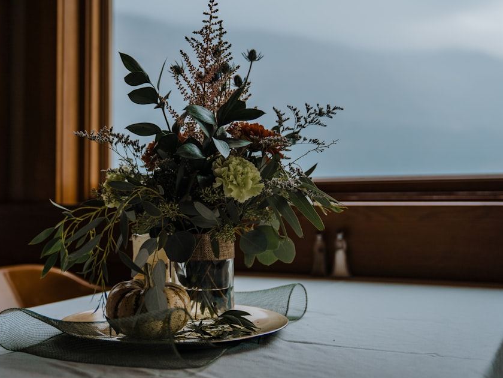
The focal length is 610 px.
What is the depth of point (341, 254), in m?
2.018
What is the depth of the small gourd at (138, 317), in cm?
96.8
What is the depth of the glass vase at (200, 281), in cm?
106.9
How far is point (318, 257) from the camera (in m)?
2.043
